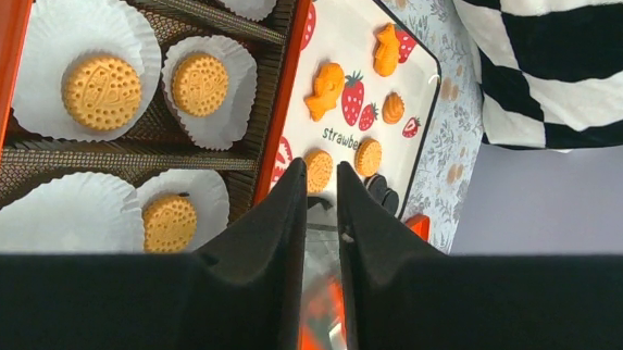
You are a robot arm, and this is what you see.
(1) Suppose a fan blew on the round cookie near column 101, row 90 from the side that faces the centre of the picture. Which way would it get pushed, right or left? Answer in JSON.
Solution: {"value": "left"}
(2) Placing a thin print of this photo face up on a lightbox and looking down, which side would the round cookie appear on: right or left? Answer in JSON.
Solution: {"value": "left"}
